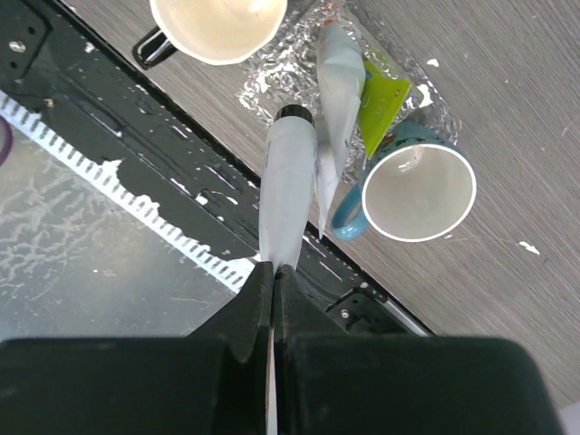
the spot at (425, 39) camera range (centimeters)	34
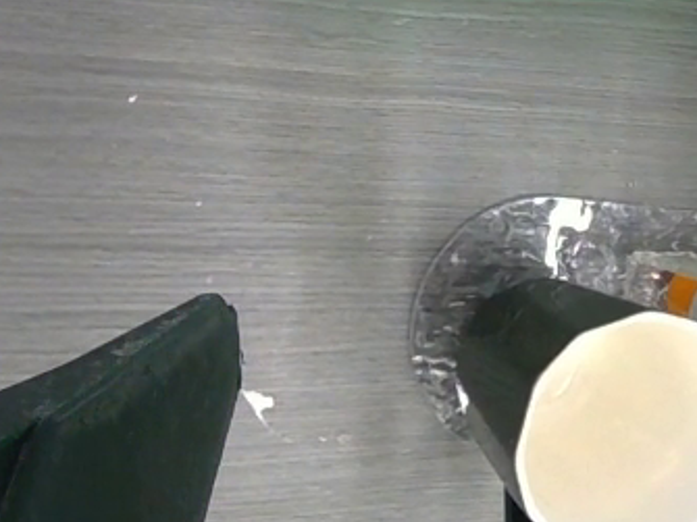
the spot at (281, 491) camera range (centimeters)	38
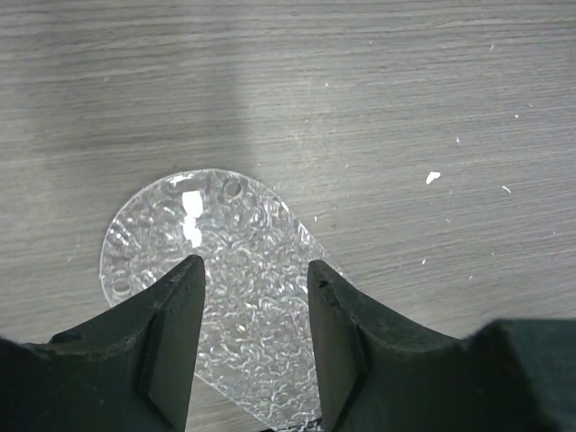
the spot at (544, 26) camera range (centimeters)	25
